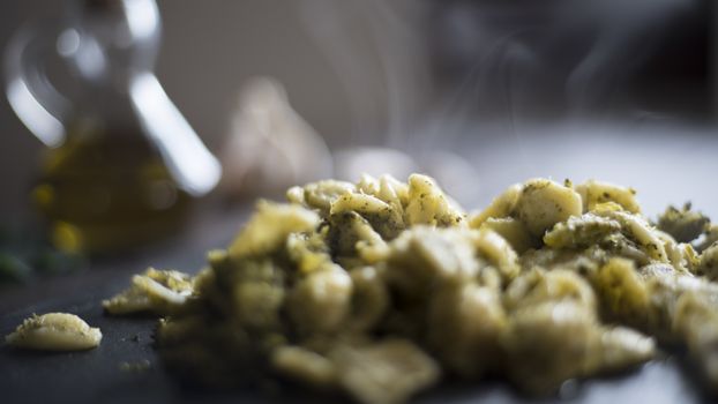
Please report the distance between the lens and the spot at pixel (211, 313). 316 mm.
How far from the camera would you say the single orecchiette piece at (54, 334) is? 327 mm.
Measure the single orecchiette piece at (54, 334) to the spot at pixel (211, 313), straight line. 38 mm.
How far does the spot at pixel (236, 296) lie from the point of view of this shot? 305 mm.
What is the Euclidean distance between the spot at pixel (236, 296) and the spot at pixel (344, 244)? 34 mm.
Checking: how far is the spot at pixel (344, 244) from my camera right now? 328 mm.
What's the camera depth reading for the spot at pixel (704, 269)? 336 mm.
